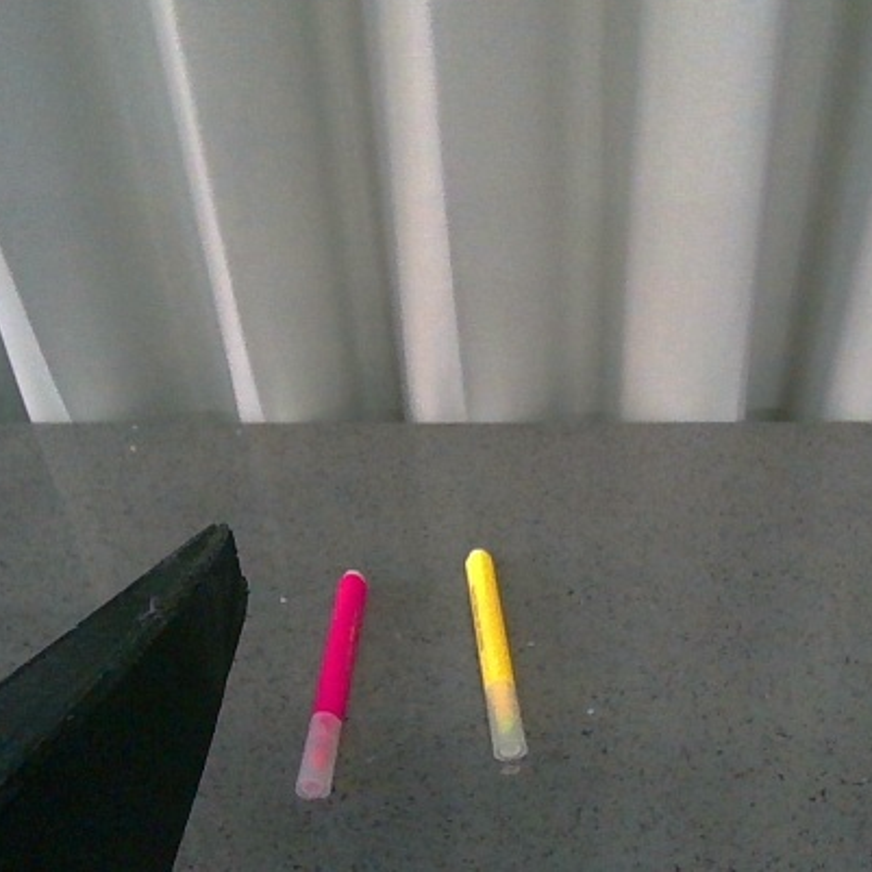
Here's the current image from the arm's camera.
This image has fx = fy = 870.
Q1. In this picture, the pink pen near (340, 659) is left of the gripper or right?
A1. left

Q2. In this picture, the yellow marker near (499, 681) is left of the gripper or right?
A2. left

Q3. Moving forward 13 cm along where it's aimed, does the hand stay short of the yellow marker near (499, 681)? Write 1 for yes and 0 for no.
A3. 1

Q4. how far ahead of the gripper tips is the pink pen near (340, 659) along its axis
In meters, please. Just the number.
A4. 0.231

